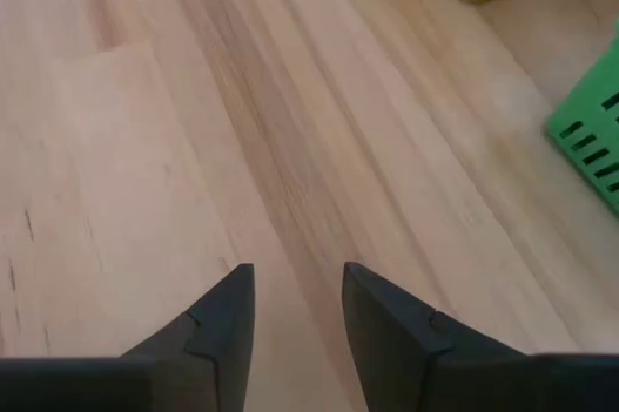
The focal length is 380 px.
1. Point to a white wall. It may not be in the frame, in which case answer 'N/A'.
N/A
2. Give the pixel coordinates of a green basket. It may not be in the frame, in which case answer 'N/A'.
(604, 112)
